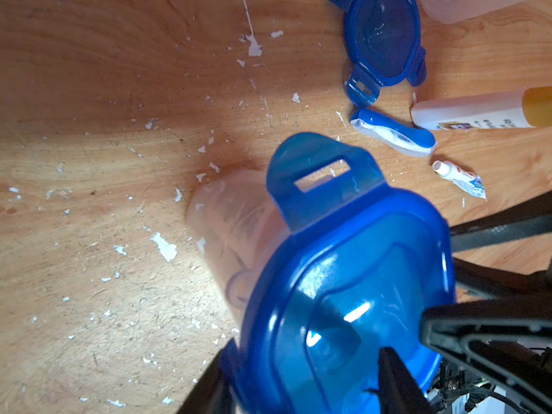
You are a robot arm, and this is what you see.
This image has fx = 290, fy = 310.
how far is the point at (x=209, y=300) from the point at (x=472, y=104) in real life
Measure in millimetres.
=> Approx. 250 mm.
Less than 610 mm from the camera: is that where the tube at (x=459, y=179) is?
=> Yes.
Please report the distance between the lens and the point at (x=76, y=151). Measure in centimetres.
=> Approx. 17 cm.
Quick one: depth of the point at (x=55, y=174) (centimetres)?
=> Approx. 17 cm.
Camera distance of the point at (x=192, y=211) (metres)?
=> Approx. 0.20 m.
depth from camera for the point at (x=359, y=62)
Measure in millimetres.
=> Approx. 233 mm.
